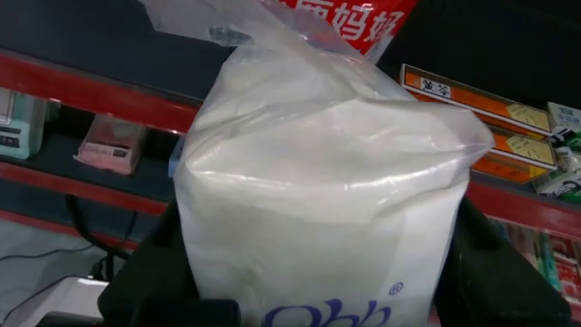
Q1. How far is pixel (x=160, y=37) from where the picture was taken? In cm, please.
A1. Roughly 36.5 centimetres.

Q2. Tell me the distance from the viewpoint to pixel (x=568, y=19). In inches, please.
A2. Estimated at 19.4 inches.

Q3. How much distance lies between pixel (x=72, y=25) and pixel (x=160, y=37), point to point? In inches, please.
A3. 3.8 inches

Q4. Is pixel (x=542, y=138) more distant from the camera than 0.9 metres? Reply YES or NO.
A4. NO.

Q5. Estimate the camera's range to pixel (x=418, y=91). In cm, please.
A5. Roughly 34.4 centimetres.

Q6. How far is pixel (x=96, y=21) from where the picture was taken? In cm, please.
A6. 35.8 centimetres from the camera.

